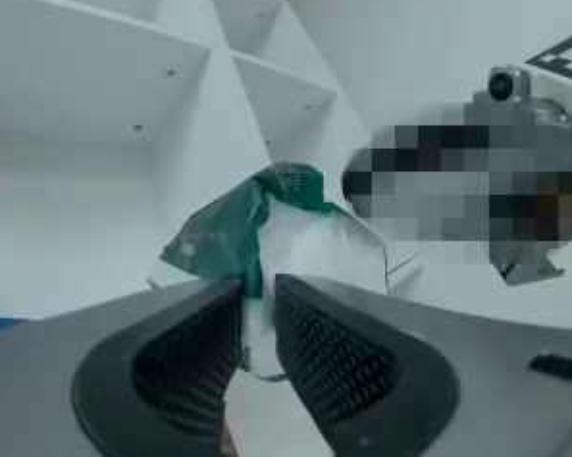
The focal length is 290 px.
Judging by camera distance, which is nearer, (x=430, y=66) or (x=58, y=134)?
(x=58, y=134)

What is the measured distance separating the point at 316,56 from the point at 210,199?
421mm

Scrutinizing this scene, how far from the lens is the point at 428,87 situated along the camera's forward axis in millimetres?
694

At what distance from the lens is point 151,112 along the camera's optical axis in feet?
1.227

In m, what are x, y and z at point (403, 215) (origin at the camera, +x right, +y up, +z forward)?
(0.057, 0.005, 0.140)

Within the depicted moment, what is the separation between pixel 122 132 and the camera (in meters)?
0.391

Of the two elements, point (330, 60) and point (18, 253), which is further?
point (330, 60)

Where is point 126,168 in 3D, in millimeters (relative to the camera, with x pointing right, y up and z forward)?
(-255, 85, 419)

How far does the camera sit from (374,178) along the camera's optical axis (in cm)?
13.8

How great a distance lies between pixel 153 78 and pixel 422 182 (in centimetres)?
34.1

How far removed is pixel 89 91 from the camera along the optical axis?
0.290 metres

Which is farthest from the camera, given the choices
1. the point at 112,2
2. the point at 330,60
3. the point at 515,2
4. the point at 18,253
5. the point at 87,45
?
the point at 330,60

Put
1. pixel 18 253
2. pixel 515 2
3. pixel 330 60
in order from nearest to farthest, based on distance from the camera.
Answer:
pixel 18 253 → pixel 515 2 → pixel 330 60

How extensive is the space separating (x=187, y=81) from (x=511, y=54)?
29.80 inches

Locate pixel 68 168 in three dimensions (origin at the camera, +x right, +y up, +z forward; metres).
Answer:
(-0.318, 0.069, 0.355)

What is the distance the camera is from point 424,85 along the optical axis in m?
0.698

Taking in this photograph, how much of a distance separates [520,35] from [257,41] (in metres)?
0.681

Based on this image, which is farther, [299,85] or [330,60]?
[330,60]

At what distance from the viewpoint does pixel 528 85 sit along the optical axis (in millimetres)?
136

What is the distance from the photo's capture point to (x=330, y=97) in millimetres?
513

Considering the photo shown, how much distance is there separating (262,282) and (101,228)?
35.0 centimetres

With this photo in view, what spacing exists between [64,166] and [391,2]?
0.954m

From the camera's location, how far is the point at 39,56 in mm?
213
